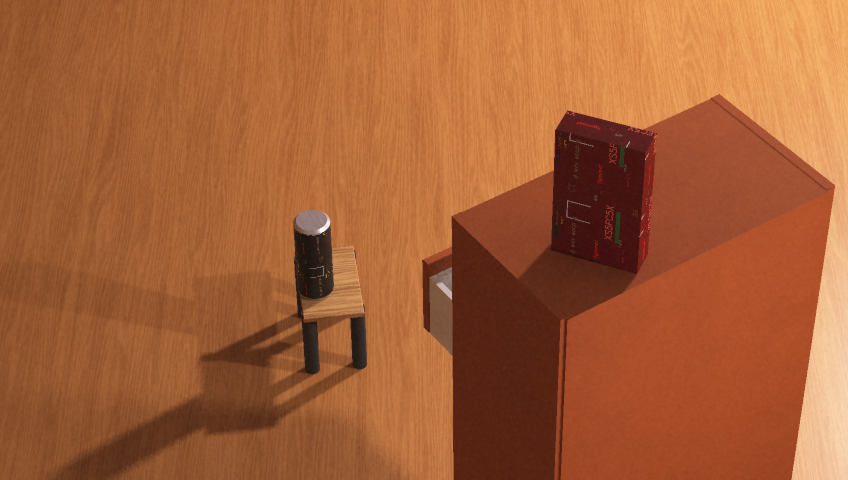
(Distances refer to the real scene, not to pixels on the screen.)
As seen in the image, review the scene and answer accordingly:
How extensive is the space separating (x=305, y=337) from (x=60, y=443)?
383 millimetres

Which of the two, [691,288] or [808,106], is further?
[808,106]

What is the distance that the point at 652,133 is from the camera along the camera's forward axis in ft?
7.49

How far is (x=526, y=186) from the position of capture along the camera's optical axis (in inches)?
98.02

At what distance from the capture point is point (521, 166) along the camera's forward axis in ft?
11.66

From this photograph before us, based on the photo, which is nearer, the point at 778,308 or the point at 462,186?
the point at 778,308

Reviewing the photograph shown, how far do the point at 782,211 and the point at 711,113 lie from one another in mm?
189

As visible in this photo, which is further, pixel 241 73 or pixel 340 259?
pixel 241 73

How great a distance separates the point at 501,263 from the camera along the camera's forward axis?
2392 mm

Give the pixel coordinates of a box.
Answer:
(602, 191)

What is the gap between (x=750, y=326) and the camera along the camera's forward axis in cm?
254.3

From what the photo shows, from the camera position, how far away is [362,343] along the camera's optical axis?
317.8 cm

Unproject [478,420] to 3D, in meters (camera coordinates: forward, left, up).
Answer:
(2.611, -0.066, -0.217)

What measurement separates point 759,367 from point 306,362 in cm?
82.3

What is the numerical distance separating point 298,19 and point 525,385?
1.55m

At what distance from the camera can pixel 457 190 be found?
3.51 m

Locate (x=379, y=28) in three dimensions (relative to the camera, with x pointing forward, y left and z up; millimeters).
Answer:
(3843, 79, 375)

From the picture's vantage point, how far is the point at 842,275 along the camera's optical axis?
131.86 inches
